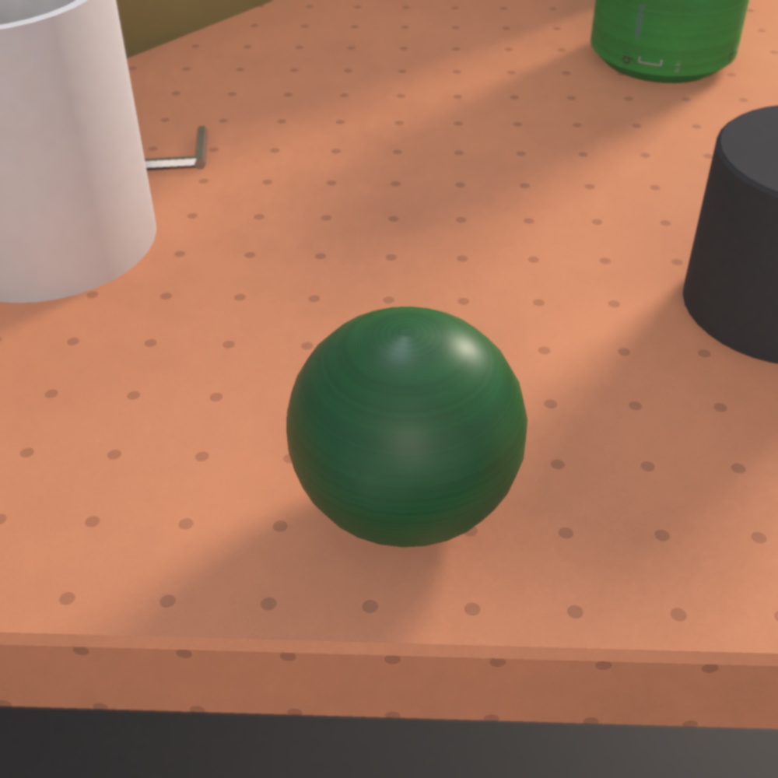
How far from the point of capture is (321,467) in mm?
227

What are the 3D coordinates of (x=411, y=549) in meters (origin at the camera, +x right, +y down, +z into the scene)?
(0.006, 0.039, 0.255)

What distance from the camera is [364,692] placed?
0.805 feet

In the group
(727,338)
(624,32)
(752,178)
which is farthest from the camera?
(624,32)

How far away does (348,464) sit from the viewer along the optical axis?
22.3cm

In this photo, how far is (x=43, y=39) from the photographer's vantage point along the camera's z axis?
283 millimetres

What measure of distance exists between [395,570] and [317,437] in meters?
0.04

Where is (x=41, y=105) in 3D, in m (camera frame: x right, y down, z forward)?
(-0.098, -0.080, 0.293)

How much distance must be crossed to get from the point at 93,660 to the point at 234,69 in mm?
297

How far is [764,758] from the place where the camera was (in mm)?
1073

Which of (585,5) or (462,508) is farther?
(585,5)

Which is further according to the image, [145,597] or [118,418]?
[118,418]

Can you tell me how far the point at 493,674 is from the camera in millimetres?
239

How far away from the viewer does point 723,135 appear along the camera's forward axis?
0.979 ft

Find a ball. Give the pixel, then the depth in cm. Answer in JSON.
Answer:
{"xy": [406, 426], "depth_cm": 21.8}

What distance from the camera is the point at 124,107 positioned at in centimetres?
32.1

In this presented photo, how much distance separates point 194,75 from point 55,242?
163 millimetres

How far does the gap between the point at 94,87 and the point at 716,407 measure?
20.1 cm
